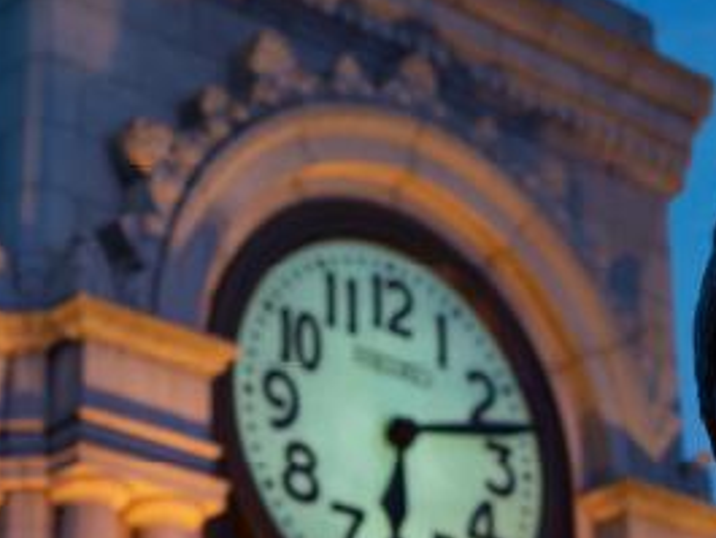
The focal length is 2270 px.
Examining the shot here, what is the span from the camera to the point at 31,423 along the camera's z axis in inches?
470

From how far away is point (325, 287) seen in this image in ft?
45.4

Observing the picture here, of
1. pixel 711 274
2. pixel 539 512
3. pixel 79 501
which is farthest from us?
pixel 539 512

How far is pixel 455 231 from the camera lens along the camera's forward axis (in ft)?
48.2

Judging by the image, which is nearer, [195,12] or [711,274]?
[711,274]

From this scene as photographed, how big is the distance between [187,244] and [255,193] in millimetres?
761

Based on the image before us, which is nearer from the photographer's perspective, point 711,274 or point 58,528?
point 711,274

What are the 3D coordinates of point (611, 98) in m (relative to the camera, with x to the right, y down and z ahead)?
(1.77, -1.18, 15.75)

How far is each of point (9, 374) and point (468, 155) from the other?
381cm

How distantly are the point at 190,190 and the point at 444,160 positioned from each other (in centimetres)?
218

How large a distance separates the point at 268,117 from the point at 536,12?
264cm

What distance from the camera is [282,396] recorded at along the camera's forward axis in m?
13.2

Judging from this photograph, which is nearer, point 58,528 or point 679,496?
point 58,528

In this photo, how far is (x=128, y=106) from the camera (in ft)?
43.0

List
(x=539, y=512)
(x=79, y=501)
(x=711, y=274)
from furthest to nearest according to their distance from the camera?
(x=539, y=512)
(x=79, y=501)
(x=711, y=274)

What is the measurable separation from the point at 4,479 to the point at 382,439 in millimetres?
2656

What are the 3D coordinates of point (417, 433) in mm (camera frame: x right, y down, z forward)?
(359, 997, 13687)

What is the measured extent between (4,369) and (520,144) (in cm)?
451

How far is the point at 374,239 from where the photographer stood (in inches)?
558

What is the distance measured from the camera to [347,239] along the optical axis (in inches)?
554

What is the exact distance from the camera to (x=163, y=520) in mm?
11997

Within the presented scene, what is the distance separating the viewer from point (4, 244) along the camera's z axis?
1242cm

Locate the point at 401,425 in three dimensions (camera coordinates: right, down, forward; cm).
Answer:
(26, 94, 1359)
